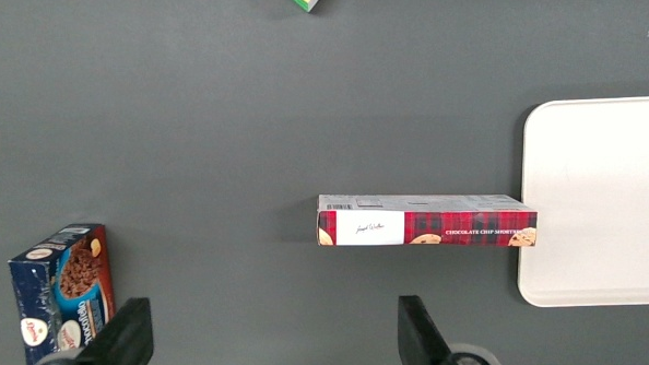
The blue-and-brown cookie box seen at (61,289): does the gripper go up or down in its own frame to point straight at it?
down
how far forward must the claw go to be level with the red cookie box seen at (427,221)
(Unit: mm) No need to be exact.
281 mm
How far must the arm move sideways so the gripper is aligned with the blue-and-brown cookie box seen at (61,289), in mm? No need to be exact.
left 243 mm
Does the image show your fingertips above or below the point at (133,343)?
above
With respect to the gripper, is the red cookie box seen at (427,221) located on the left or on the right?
right
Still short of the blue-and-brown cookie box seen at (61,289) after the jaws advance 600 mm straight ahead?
no
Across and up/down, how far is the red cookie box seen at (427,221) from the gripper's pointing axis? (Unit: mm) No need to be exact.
right 147 mm; down 58 mm
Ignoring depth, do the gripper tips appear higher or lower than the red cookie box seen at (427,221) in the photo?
lower
